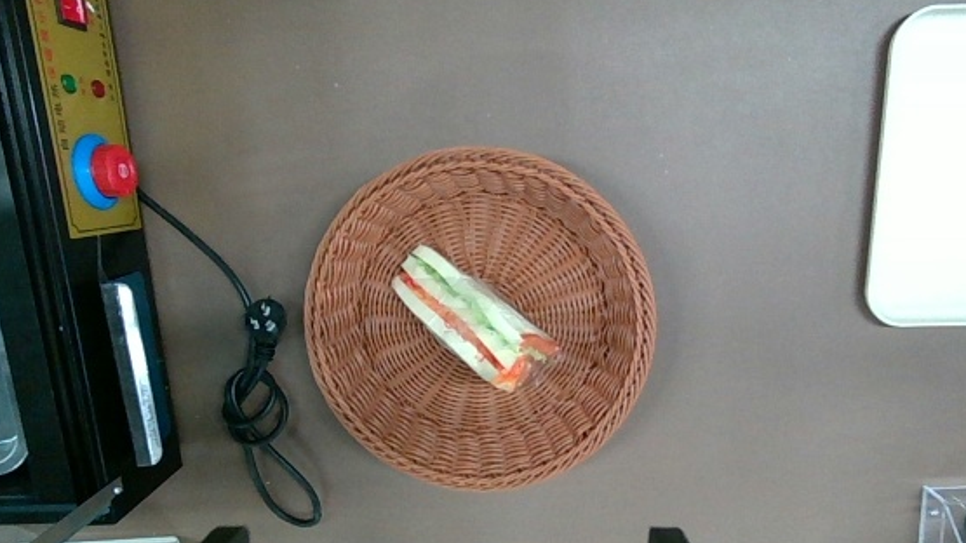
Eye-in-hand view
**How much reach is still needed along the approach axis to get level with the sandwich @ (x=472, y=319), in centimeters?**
The sandwich @ (x=472, y=319) is 35.7 cm ahead.

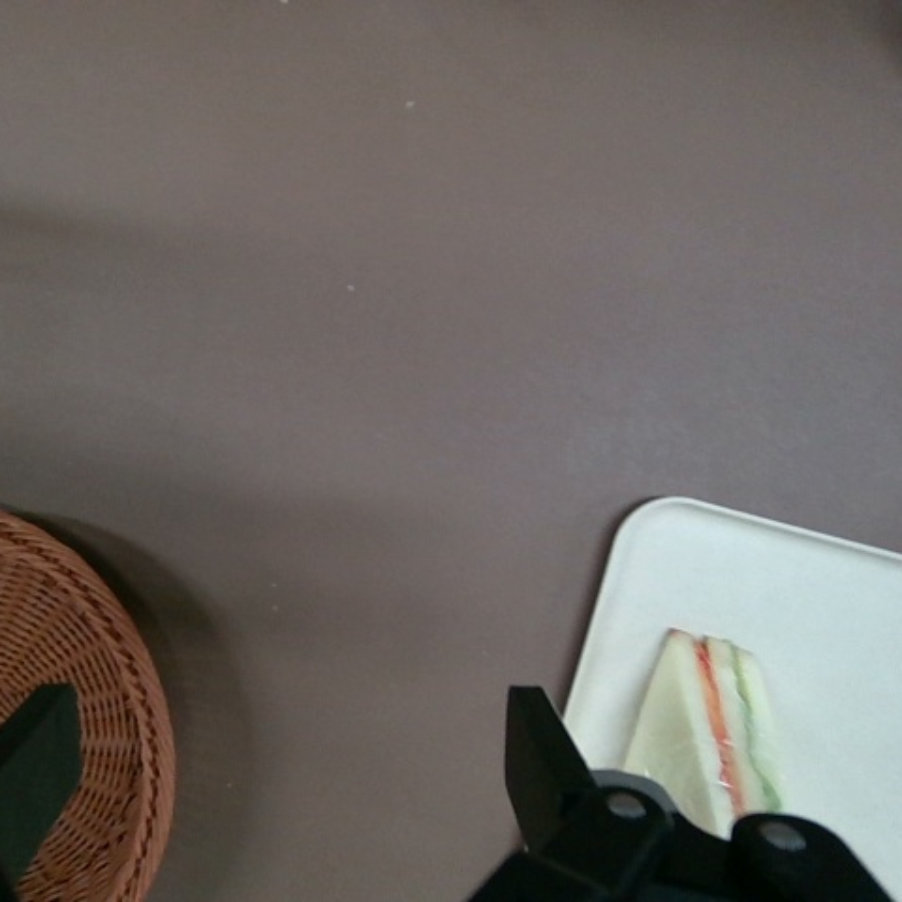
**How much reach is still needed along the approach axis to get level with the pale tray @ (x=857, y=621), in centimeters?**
The pale tray @ (x=857, y=621) is 21.9 cm ahead.

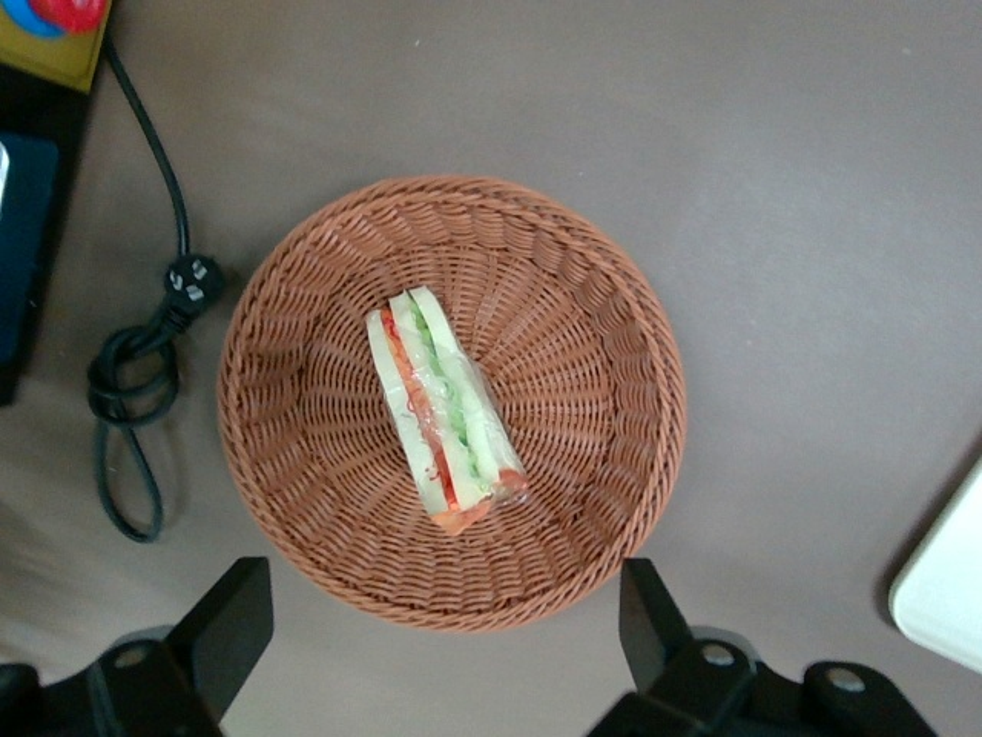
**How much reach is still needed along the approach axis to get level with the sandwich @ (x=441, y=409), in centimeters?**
The sandwich @ (x=441, y=409) is 16.6 cm ahead.

